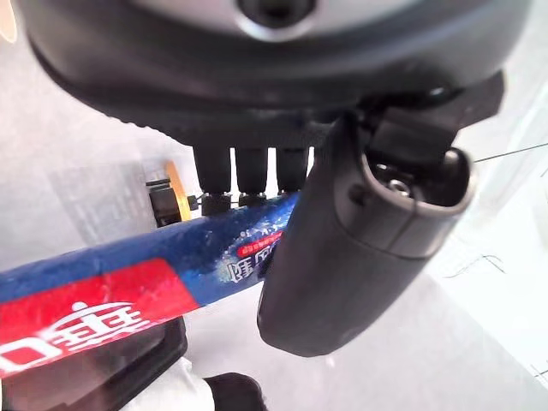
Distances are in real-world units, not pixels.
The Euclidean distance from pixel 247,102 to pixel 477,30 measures 3.8 centimetres.
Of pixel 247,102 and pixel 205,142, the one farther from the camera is pixel 205,142.
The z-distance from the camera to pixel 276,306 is 8.0 centimetres.
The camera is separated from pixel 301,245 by 6.6 centimetres.
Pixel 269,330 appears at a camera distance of 8.5 centimetres.
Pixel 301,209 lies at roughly 6.5 centimetres from the camera.
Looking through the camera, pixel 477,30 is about 3.8 centimetres away.
